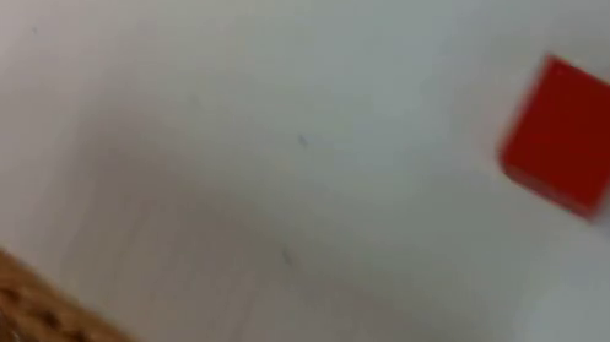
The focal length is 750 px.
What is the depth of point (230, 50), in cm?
40.6
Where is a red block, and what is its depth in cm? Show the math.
Location: (573, 135)
Edge pixels: (540, 196), (603, 80)
Size in pixels = √((603 - 540)² + (196 - 80)²) = 132 px
True size ≈ 5.9 cm
Depth = focal length × true size / size in pixels = 750 × 5.9 / 132 = 33.5 cm
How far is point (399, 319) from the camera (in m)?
0.37
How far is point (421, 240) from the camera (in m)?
0.37
